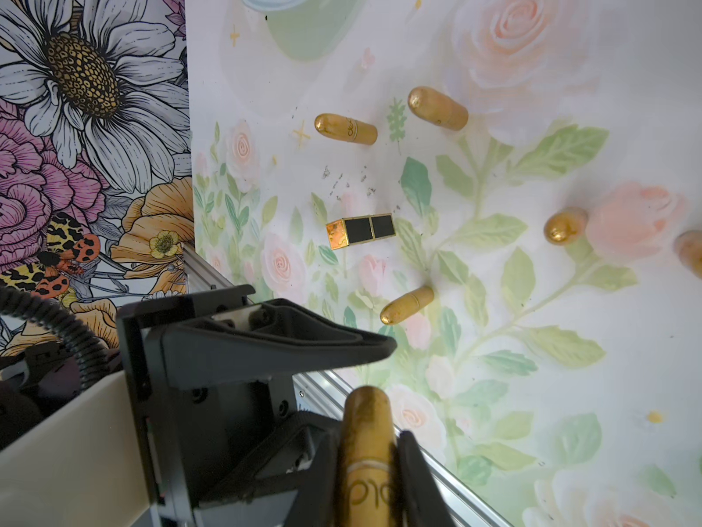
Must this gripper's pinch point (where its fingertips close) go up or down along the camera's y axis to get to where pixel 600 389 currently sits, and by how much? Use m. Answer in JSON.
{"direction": "down", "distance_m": 0.035}

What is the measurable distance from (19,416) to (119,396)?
63 mm

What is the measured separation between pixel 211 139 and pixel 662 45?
22.06 inches

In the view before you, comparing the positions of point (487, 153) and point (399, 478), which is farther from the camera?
point (487, 153)

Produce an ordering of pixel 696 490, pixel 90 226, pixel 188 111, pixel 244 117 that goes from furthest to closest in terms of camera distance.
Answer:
pixel 188 111
pixel 90 226
pixel 244 117
pixel 696 490

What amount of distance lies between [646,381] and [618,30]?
0.710 feet

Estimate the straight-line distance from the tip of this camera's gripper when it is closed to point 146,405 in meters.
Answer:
0.088

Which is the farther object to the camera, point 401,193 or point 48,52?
point 48,52

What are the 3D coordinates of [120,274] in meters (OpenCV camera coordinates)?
(-0.465, 0.023, 0.626)

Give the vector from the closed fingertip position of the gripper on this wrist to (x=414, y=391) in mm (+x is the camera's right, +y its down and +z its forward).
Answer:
(68, 83, 237)

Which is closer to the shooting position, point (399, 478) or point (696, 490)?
point (399, 478)

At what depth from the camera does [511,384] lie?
0.837 ft

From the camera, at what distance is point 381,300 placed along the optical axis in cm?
34.0

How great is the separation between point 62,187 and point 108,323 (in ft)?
0.866

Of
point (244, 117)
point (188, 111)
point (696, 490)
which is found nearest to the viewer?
point (696, 490)

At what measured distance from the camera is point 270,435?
5.72 inches

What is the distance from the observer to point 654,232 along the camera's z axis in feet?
0.590

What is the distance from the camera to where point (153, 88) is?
0.563 metres

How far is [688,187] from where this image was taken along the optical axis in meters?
0.168

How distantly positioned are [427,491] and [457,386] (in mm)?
254

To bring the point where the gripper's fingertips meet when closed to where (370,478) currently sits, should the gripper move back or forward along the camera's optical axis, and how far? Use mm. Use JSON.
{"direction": "back", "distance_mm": 18}

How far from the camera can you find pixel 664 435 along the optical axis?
0.190m

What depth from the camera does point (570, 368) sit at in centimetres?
22.2

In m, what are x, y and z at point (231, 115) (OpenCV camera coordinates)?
(-0.184, -0.213, 0.478)

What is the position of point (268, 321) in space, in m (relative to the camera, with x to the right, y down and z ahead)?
(-0.041, 0.027, 0.148)

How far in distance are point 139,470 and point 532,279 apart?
26.5 centimetres

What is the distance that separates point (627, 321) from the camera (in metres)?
0.195
